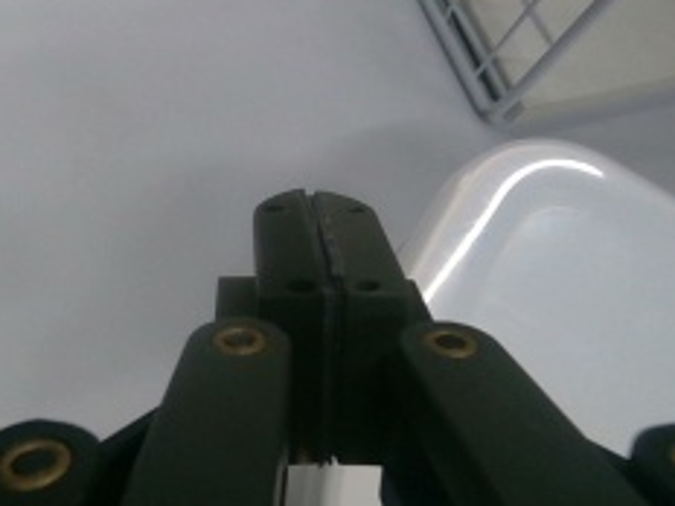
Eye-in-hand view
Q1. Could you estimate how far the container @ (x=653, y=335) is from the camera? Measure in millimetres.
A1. approx. 208 millimetres

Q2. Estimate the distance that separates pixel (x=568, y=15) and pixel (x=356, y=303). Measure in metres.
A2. approx. 0.189 metres

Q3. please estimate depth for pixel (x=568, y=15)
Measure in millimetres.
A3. approx. 232 millimetres

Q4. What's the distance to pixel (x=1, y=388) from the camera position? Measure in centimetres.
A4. approx. 14.5 centimetres

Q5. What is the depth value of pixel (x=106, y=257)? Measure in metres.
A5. approx. 0.165 metres

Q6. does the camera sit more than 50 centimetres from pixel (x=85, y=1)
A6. no

